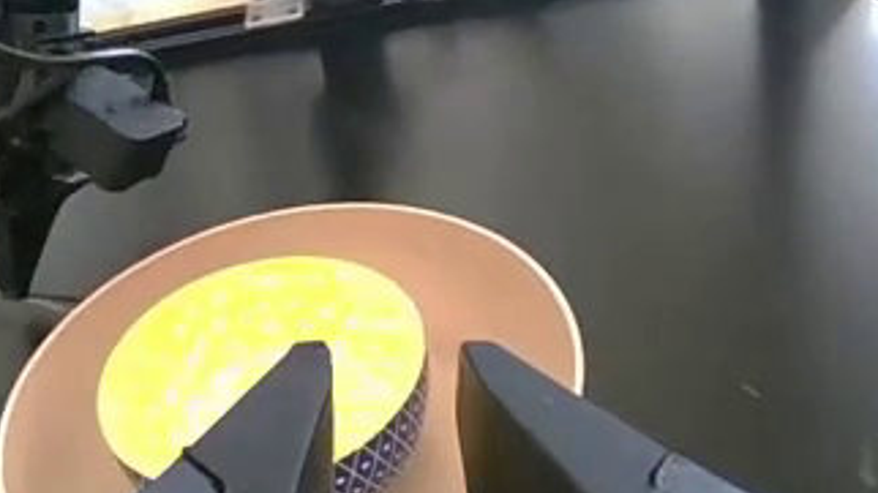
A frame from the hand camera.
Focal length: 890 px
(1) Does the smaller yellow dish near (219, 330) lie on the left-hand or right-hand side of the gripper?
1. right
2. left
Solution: 2.
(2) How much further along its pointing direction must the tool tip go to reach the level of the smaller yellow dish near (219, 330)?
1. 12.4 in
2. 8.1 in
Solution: 2.
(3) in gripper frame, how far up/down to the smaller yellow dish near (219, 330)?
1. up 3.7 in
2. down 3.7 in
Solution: 2.
